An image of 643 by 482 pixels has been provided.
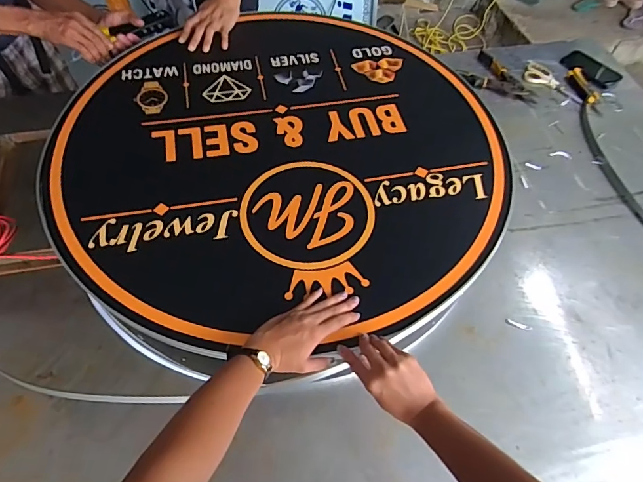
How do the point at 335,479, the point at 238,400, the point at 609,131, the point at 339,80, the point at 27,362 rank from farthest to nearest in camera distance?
1. the point at 609,131
2. the point at 339,80
3. the point at 27,362
4. the point at 335,479
5. the point at 238,400

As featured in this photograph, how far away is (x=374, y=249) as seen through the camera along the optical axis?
28.55 inches

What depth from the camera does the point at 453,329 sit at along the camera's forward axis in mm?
827

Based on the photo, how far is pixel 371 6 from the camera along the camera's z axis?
2.008m

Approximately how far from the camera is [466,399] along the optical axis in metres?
0.774

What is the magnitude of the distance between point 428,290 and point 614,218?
633 mm

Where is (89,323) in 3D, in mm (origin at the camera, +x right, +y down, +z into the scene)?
(-444, 158, 799)

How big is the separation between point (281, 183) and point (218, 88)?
30.8cm

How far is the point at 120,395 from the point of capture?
0.726 meters

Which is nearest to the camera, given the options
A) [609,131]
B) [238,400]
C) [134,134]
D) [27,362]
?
[238,400]

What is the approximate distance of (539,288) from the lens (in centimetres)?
89.7

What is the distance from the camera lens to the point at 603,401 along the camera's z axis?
781 millimetres

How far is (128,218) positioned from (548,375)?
0.814 metres

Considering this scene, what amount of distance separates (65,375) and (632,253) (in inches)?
46.69

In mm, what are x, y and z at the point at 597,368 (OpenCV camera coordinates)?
(522, 241, 812)

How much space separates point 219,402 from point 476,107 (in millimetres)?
836

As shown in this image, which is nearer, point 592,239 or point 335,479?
point 335,479

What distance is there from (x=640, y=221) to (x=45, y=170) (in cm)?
128.9

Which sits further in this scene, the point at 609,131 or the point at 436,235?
the point at 609,131

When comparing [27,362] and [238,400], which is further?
[27,362]

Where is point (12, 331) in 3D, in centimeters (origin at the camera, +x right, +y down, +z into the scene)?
(-56.8, 16.6, 76.5)

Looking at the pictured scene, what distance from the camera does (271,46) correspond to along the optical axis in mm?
1024

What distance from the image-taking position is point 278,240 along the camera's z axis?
723 millimetres
